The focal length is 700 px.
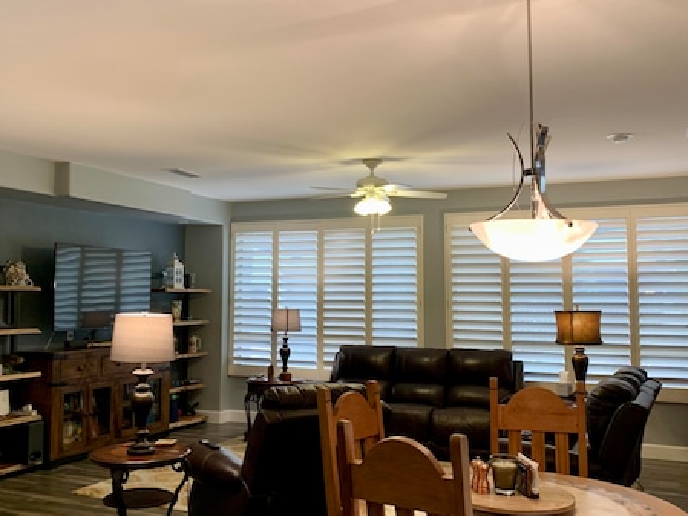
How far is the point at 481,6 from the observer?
2826 millimetres

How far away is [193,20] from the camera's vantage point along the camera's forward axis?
2923 millimetres

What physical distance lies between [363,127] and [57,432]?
382 centimetres

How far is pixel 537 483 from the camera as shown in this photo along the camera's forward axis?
2556 mm

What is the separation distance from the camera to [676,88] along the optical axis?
398cm

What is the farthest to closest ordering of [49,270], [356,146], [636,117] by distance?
1. [49,270]
2. [356,146]
3. [636,117]

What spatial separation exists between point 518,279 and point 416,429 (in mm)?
2092

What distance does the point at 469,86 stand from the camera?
3903 mm

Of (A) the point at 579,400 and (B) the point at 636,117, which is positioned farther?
(B) the point at 636,117

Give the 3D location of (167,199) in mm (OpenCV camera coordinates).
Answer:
(-1870, -618, 7280)

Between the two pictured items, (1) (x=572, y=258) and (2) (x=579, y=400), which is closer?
(2) (x=579, y=400)

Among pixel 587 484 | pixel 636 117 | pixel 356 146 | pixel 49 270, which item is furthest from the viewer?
pixel 49 270

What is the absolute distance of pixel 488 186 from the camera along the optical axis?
7.50 meters

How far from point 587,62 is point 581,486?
2.03 m

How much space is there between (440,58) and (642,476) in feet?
14.6

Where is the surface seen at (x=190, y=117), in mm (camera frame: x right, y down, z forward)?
(-1002, -921, 4480)

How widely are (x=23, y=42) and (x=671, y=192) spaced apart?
6.06m

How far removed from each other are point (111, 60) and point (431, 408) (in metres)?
4.36

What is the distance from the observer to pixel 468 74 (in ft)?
12.1

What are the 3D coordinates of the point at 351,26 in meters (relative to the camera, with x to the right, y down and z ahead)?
(0.03, -1.01, 3.01)

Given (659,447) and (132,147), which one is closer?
(132,147)

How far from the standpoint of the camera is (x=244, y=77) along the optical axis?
3692 mm

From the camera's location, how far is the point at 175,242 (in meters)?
8.68
